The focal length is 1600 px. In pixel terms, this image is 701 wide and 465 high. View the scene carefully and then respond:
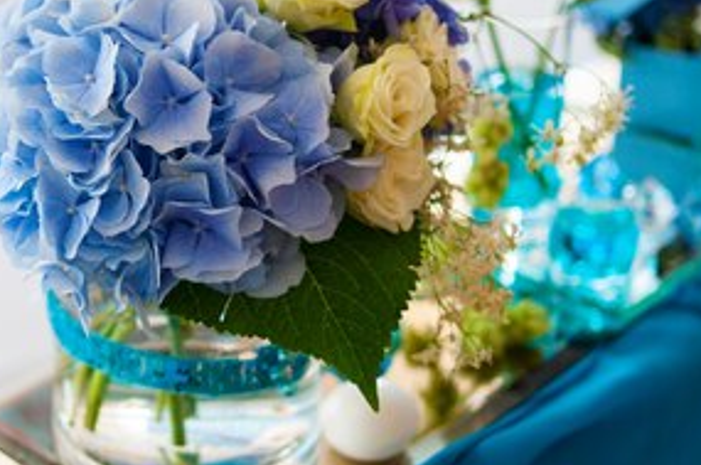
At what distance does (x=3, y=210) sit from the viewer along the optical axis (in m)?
0.69

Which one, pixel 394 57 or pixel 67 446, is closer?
pixel 394 57

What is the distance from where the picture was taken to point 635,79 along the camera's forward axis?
118cm

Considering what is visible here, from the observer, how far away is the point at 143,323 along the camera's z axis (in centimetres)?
76

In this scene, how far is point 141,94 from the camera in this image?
654 mm

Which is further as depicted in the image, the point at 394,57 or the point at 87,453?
the point at 87,453

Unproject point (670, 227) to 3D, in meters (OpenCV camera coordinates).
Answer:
(0.22, 0.00, 1.12)

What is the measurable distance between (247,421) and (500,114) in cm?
24

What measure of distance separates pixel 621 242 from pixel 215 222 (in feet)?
1.42

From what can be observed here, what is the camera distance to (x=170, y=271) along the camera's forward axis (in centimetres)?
69

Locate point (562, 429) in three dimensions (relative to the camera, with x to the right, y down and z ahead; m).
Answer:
(0.12, 0.11, 0.91)

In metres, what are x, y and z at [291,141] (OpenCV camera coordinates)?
(-0.02, -0.04, 0.67)

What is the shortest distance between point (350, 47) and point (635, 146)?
521 millimetres

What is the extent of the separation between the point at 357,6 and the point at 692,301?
431 millimetres

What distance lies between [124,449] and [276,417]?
8 cm

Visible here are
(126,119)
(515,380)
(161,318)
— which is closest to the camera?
(126,119)

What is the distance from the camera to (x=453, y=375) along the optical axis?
978mm

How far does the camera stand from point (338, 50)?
0.71m

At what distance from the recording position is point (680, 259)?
1.09 meters

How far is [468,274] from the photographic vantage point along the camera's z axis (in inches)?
29.6

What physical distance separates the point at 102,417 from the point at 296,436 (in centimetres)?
10

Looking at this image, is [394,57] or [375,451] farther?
[375,451]

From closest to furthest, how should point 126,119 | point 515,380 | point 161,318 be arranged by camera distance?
point 126,119 < point 161,318 < point 515,380
